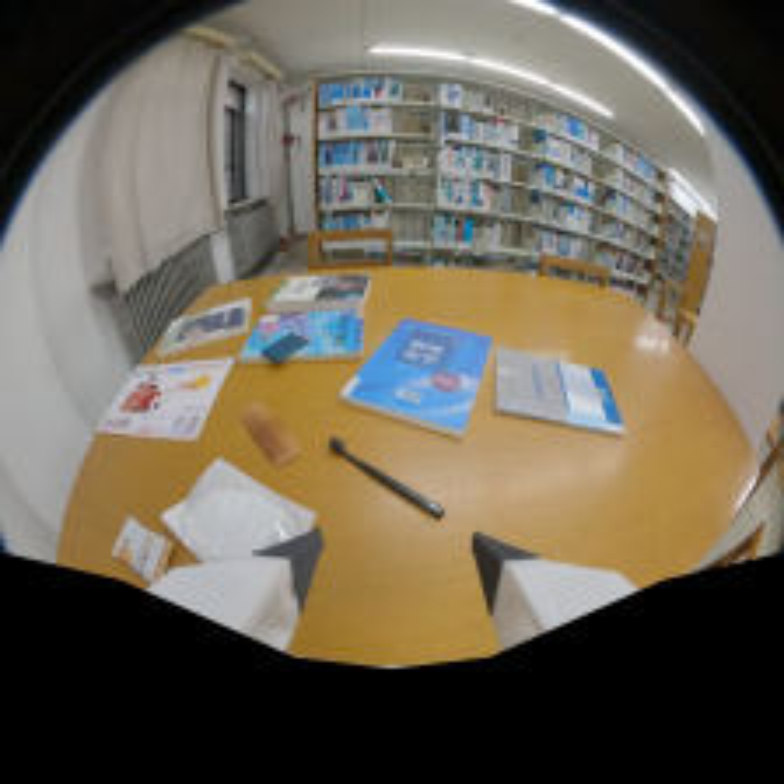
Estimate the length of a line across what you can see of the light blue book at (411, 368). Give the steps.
Actual size ≈ 19.7 cm
Edge pixels: (374, 357), (478, 389)
Apparent size = √((478 − 374)² + (389 − 357)²) = 109 px
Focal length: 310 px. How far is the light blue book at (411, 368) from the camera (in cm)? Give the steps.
Depth = focal length × actual size ÷ apparent size = 310 × 19.7 ÷ 109 = 56.0 cm
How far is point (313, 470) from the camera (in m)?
0.40
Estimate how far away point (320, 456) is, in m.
0.41
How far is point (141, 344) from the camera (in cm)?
131.3
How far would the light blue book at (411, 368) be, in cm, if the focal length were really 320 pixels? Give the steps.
Depth = focal length × actual size ÷ apparent size = 320 × 19.7 ÷ 109 = 57.8 cm
